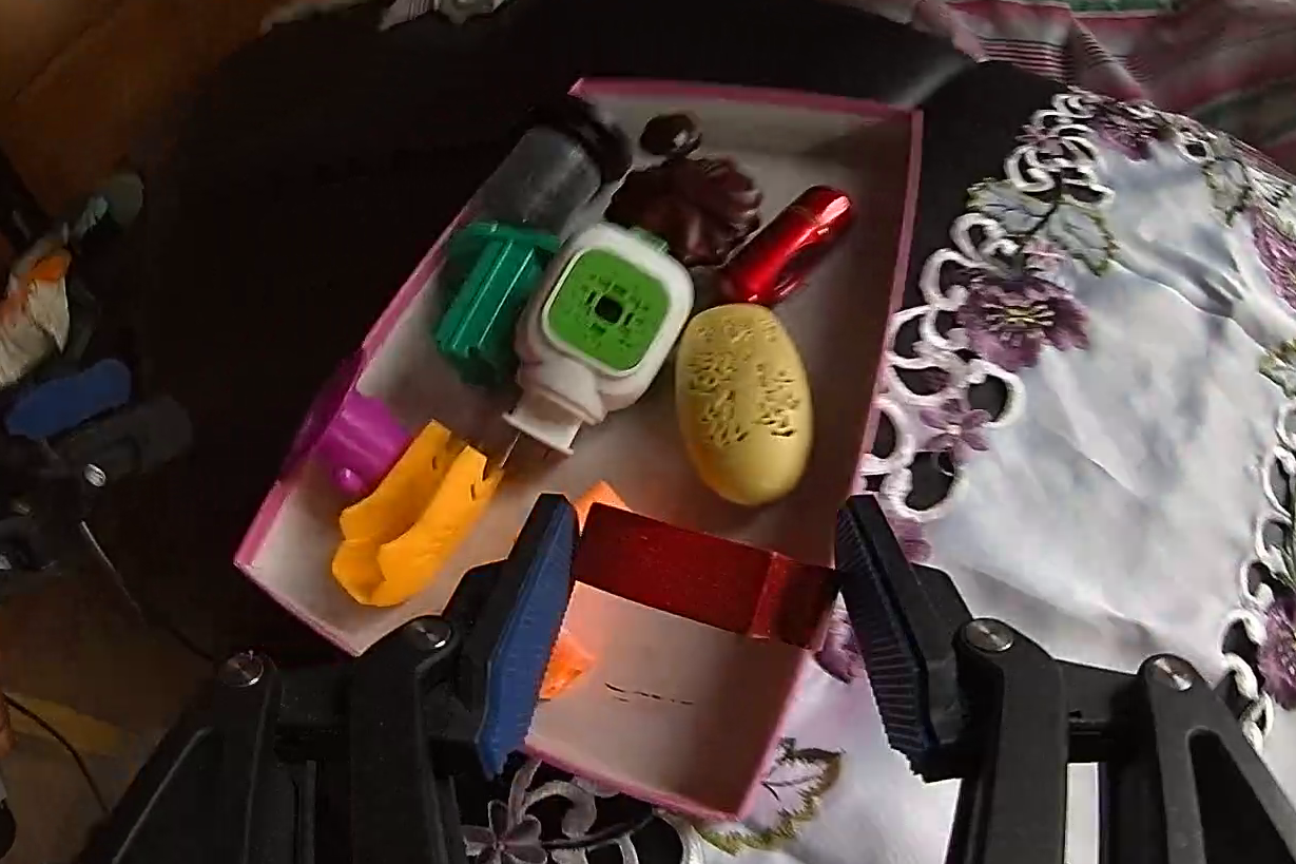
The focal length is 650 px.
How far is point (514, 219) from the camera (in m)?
0.265
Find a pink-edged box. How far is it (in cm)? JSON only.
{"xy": [675, 720], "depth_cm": 16.7}
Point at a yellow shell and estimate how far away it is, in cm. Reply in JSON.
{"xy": [746, 400], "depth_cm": 20.1}
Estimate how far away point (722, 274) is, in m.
0.245
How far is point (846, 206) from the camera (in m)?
0.265
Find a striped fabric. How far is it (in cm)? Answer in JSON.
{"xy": [1207, 4], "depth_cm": 40.5}
